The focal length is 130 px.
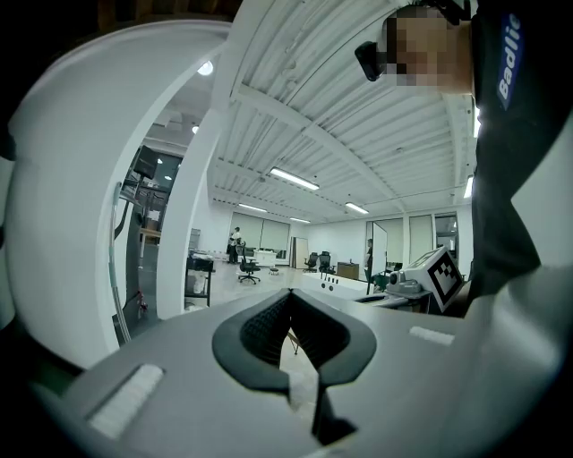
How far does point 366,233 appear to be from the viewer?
494.5 cm

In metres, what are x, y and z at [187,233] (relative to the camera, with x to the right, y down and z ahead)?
(-0.933, 0.079, 1.072)

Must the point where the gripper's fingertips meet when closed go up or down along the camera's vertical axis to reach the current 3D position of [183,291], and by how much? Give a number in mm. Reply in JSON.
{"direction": "down", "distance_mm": 599}

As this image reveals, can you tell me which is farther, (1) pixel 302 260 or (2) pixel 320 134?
(1) pixel 302 260

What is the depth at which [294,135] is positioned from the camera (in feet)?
6.425

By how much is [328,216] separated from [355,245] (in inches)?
73.88

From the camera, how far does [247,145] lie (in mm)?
2266

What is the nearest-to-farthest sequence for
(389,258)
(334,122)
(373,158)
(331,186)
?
1. (334,122)
2. (373,158)
3. (331,186)
4. (389,258)

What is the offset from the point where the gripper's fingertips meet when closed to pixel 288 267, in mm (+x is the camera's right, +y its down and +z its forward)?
(0, 2003, 6335)

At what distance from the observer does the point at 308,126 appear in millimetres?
1543

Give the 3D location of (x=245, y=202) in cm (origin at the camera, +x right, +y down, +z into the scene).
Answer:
(-168.2, -89.8, 510.8)

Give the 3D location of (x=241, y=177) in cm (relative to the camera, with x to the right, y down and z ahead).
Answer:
(-135.1, -137.1, 361.0)

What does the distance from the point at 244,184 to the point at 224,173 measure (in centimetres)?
79.9

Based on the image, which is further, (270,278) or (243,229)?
(243,229)

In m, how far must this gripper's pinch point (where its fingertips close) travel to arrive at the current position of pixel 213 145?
1.673

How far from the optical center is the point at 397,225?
13.786 feet

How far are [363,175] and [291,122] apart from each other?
5.880 ft

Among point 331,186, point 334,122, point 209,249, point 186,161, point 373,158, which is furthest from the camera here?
point 209,249

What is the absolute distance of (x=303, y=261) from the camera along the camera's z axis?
6323mm

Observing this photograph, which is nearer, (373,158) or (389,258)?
(373,158)

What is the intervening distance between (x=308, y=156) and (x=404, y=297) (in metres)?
2.745

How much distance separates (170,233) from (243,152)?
7.155 feet

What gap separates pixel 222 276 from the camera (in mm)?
3726

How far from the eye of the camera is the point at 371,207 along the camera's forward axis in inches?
165.65

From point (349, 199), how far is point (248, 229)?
4351mm

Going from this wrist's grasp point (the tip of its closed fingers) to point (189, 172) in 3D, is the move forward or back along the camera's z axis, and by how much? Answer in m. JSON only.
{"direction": "forward", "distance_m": 0.986}

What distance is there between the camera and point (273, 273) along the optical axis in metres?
5.244
